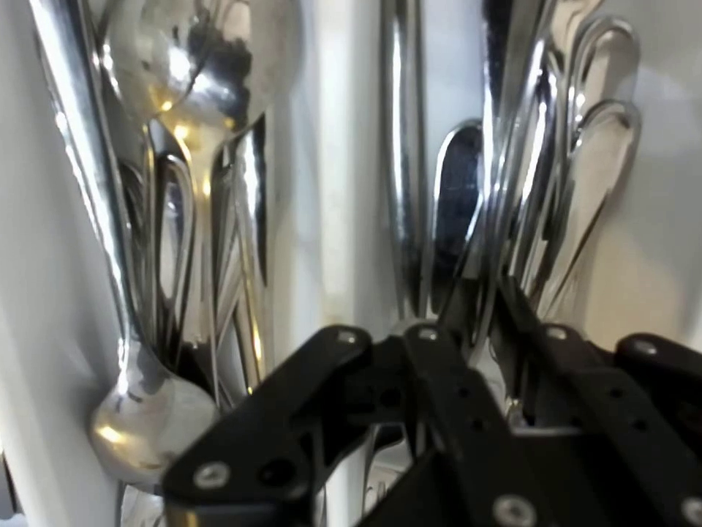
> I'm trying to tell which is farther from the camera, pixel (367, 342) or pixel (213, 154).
pixel (213, 154)
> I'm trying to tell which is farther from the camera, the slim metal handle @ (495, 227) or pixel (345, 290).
slim metal handle @ (495, 227)
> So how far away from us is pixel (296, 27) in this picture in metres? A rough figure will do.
0.15
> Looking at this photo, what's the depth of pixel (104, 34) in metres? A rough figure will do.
0.15
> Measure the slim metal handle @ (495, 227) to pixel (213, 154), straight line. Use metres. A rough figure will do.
0.09
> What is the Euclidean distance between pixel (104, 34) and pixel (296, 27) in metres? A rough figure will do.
0.05
